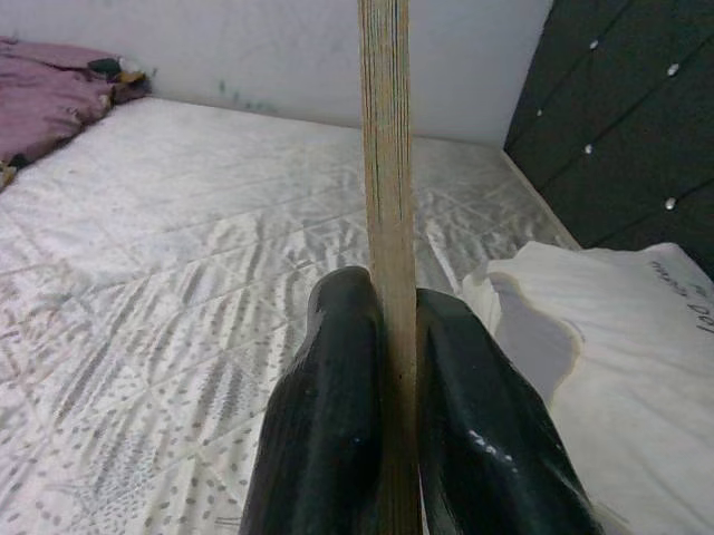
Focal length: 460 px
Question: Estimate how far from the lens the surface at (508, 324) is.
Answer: About 57.0 cm

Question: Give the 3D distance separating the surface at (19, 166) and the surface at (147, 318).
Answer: About 50.8 cm

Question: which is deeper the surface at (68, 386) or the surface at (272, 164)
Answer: The surface at (272, 164)

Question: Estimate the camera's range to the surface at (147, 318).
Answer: About 59.6 cm

